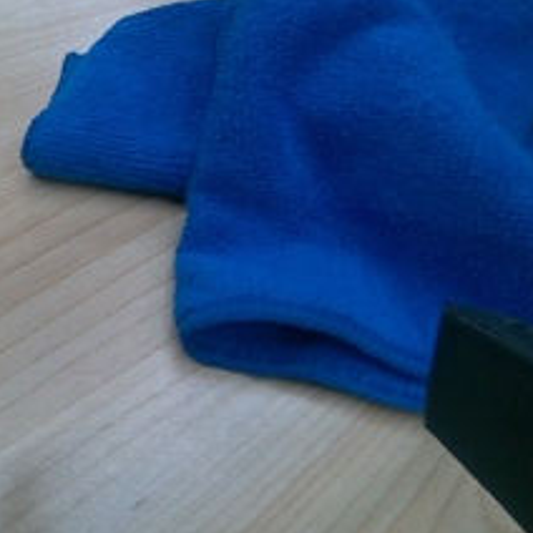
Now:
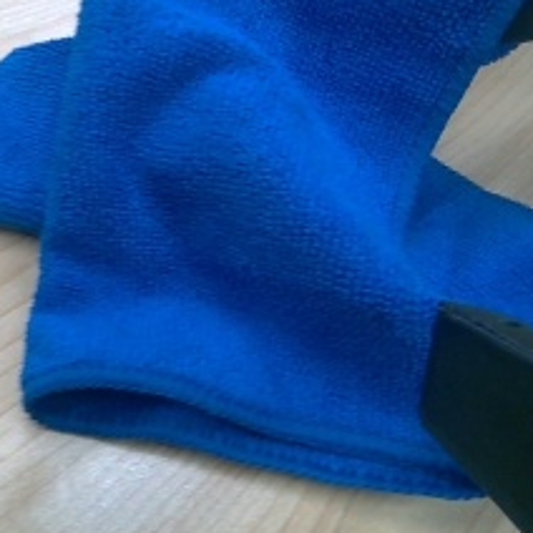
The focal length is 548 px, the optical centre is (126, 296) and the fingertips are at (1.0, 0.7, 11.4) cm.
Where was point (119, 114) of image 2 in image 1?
[283, 61]
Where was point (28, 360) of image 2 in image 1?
[183, 298]
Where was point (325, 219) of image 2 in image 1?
[491, 163]
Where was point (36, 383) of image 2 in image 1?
[198, 315]
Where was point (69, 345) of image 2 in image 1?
[229, 281]
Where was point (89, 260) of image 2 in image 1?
[238, 203]
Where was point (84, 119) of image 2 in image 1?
[250, 64]
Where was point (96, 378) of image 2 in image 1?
[261, 312]
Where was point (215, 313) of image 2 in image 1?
[359, 260]
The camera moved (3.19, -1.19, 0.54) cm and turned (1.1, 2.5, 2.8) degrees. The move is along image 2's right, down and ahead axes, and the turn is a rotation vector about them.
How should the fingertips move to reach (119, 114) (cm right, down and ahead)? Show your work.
In image 1: (283, 61)
Lens distortion: small
Corrected for the turn = (283, 61) rotated by (-1.1, -2.5, -2.8) degrees = (245, 69)
Disparity in x = 245 − 119 = 126 px
Pixels from centre = 245 − 126 = 119 px
Depth = (focal length × move right − pixels from centre × move ahead) ÷ disparity = (548 × 3.19 − 119 × 0.54) ÷ 126 = (1748.12 − 64.26) ÷ 126 = 1683.86 ÷ 126 = 13.4 cm
Right of the camera = (x − centre x) × depth ÷ focal length = (119 − 126) × 13.4 ÷ 548 = -0.2 cm
Down from the camera = (y − centre y) × depth ÷ focal length = (114 − 296) × 13.4 ÷ 548 = -4.5 cm
From the fingertips = (right, down, depth) − fingertips = (-0.2, -4.5, 13.4) − (1.0, 0.7, 11.4) = (-1.2, -5.2, 2.0) cm
Between the fingers? no
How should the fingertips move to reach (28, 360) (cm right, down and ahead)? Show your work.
In image 1: (183, 298)
Lens distortion: small
Corrected for the turn = (183, 298) rotated by (-1.1, -2.5, -2.8) degrees = (159, 306)
Disparity in x = 159 − 28 = 131 px
Pixels from centre = 159 − 126 = 33 px
Depth = (focal length × move right − pixels from centre × move ahead) ÷ disparity = (548 × 3.19 − 33 × 0.54) ÷ 131 = (1748.12 − 17.82) ÷ 131 = 1730.3 ÷ 131 = 13.2 cm
Right of the camera = (x − centre x) × depth ÷ focal length = (28 − 126) × 13.2 ÷ 548 = -2.4 cm
Down from the camera = (y − centre y) × depth ÷ focal length = (360 − 296) × 13.2 ÷ 548 = 1.5 cm
From the fingertips = (right, down, depth) − fingertips = (-2.4, 1.5, 13.2) − (1.0, 0.7, 11.4) = (-3.4, 0.8, 1.8) cm
Between the fingers? no
